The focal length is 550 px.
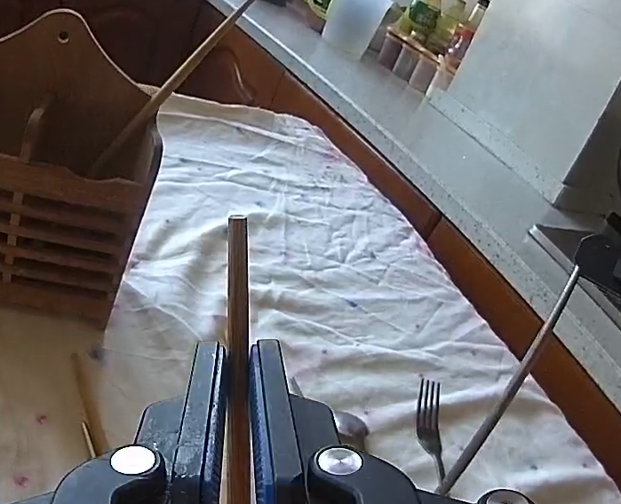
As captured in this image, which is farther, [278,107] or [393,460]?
[278,107]

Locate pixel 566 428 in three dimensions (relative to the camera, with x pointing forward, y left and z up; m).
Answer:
(0.494, -0.263, -0.179)

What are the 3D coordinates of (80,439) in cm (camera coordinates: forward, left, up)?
(27.9, 12.7, -10.9)

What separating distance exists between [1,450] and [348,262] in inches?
15.34

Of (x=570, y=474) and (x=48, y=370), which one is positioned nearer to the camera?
(x=48, y=370)

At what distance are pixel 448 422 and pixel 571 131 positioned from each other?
2.217ft

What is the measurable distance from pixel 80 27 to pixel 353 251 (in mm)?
373

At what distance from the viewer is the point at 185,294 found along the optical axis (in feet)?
1.352

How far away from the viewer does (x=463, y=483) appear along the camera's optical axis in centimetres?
38.0

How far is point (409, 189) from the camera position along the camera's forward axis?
788 mm

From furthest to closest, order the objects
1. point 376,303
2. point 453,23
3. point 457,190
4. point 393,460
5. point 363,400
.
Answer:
1. point 453,23
2. point 457,190
3. point 376,303
4. point 363,400
5. point 393,460

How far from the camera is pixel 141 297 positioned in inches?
15.39

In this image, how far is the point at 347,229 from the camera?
0.622m

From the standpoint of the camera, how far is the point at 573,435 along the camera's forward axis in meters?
0.487

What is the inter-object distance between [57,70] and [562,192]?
86.7 cm

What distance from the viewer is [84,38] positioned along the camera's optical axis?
0.959 ft

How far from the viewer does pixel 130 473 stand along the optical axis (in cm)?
7.0
